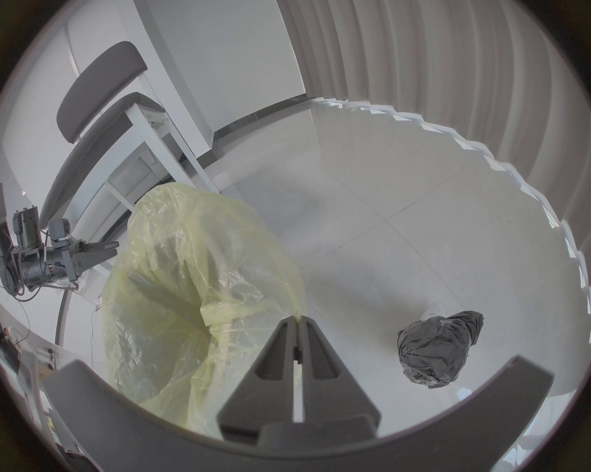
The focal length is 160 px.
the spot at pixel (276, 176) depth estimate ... 24.9 in.
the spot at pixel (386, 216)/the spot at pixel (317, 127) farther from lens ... The spot at pixel (317, 127).
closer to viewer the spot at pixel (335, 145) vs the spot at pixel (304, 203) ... The spot at pixel (304, 203).
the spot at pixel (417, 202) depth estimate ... 14.7 in.
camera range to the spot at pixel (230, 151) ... 40.9 in.
